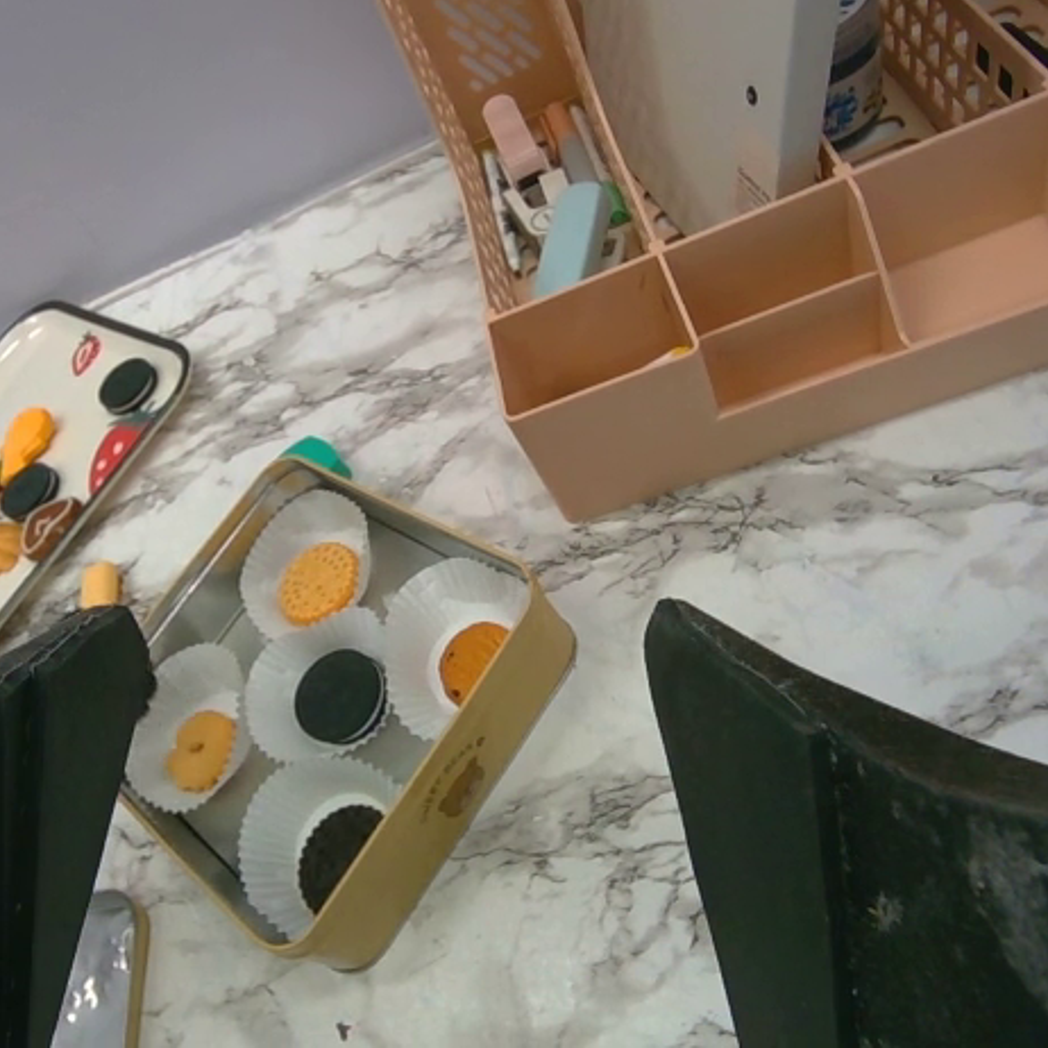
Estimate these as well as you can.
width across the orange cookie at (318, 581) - 2 inches
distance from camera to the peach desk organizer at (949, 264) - 16 inches
